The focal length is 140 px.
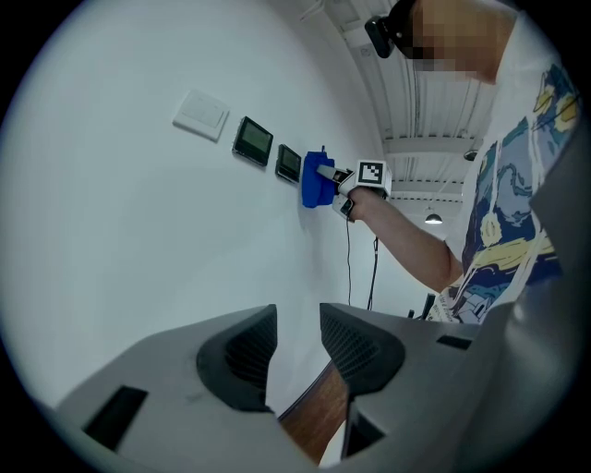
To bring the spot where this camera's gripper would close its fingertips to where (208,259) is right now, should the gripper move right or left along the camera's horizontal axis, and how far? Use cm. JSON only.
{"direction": "left", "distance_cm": 16.8}

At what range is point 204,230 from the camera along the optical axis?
0.713 feet

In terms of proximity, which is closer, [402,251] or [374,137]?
[402,251]

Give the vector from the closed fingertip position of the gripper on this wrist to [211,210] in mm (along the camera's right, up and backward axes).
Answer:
(-161, 100, -113)

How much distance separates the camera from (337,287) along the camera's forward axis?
70.7 centimetres

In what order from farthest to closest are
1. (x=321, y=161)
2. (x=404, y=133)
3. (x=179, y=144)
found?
(x=404, y=133), (x=321, y=161), (x=179, y=144)

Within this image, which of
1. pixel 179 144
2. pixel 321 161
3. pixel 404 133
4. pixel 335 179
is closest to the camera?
pixel 179 144

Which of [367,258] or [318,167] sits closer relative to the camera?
[318,167]

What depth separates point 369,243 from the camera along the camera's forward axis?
1240mm

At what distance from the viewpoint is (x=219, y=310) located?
24.0 cm

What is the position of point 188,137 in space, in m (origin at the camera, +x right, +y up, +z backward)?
(-0.183, 0.168, -0.170)

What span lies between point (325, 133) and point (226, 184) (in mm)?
497

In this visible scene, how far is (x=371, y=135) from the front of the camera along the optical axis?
1.27 meters

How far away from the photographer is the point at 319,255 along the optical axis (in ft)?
1.73

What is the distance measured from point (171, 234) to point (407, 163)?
3.50 metres

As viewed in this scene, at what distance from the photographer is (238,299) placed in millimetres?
276

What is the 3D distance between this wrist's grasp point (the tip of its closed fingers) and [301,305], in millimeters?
395

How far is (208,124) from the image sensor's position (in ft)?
0.60

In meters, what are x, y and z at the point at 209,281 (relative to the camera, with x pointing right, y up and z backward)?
(-0.163, -0.084, -0.226)

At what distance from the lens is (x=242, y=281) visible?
28.2cm

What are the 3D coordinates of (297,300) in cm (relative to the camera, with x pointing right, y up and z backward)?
(0.2, -21.6, -44.0)

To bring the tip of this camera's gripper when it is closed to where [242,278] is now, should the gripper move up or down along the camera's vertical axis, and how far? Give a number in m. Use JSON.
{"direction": "down", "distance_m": 0.038}

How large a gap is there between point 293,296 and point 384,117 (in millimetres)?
2308

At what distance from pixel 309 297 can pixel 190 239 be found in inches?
17.10

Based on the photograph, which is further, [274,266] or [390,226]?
[274,266]

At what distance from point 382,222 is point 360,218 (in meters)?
0.05

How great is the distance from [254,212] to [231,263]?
0.394 ft
